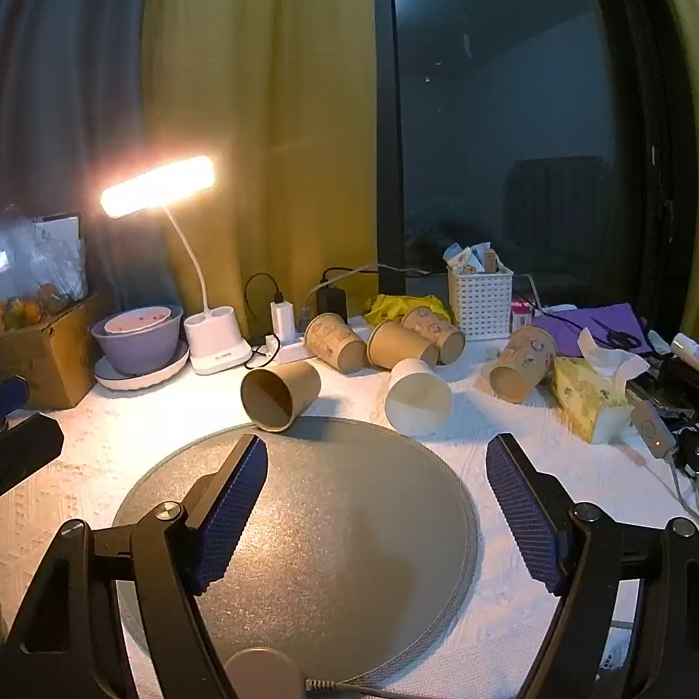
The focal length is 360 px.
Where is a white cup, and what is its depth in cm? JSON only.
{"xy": [417, 398], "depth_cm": 38.6}
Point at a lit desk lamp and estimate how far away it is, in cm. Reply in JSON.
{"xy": [217, 345], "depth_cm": 54.8}
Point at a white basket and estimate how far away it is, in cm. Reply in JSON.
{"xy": [480, 303], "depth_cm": 57.9}
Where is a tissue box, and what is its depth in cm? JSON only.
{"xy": [588, 398], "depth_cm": 33.7}
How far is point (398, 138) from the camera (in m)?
0.595
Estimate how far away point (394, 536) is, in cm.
25.5
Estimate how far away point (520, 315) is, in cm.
57.3
